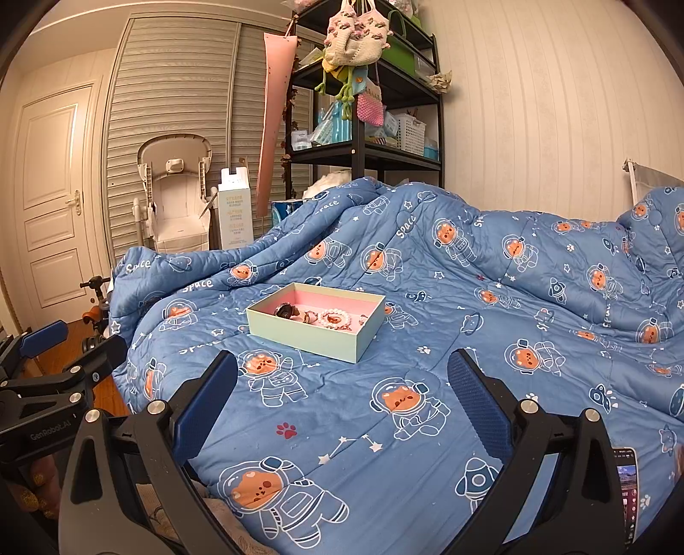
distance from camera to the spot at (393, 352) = 0.38 m
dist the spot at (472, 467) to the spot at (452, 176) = 1.55 m
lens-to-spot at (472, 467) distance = 0.18 m
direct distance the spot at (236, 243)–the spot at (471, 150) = 1.33 m
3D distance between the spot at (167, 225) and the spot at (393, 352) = 1.48 m
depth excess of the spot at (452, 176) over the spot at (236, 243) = 0.56 m
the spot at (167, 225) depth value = 1.28 m
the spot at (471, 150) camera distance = 1.26 m
